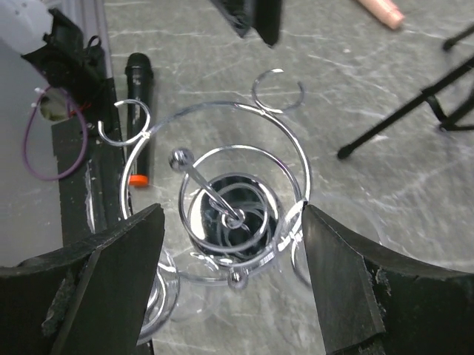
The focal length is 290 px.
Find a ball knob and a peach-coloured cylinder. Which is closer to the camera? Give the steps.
Ball knob: at (180, 159), depth ≈ 15.5 cm
Peach-coloured cylinder: at (384, 10), depth ≈ 51.0 cm
Comparison: 15.5 < 51.0
Closer to the camera: ball knob
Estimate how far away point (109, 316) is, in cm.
9.0
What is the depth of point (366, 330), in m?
0.072
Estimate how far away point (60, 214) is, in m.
0.483
